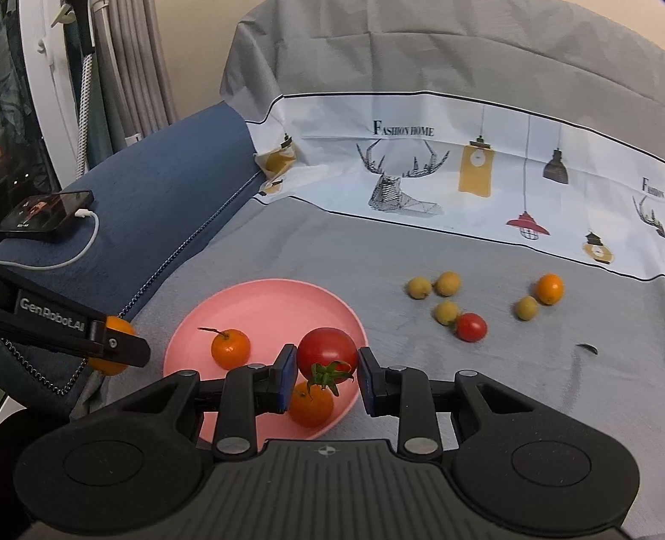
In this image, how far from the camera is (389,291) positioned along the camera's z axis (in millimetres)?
378

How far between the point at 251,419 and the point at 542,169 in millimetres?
643

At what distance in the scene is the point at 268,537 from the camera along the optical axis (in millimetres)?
33

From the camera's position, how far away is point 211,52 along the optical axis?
2.399 ft

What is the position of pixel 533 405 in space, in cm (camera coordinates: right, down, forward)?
(5.3, 3.5, 6.6)

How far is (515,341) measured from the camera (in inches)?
11.90

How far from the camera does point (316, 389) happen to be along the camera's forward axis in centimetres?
24.5

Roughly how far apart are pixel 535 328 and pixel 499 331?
2.00 inches

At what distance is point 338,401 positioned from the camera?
0.832 ft

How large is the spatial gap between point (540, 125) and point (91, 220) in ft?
2.338

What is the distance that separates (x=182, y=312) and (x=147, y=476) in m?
0.327

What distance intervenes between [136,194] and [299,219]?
0.245 metres

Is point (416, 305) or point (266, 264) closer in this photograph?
point (416, 305)

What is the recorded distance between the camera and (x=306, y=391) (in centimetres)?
24.2

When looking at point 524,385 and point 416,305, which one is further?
point 416,305

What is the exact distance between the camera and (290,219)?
48.7 cm

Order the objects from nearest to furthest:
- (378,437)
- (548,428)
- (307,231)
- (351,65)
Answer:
(548,428), (378,437), (307,231), (351,65)

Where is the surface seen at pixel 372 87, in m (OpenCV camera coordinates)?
(0.077, -0.345, 0.526)

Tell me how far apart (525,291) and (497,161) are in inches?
11.32

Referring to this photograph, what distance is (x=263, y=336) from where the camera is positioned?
12.64 inches

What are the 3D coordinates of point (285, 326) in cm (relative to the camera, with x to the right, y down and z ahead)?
(-5.0, 6.0, 32.9)

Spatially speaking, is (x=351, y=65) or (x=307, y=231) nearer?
(x=307, y=231)

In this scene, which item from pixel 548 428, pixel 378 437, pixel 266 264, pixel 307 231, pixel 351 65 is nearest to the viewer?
pixel 548 428
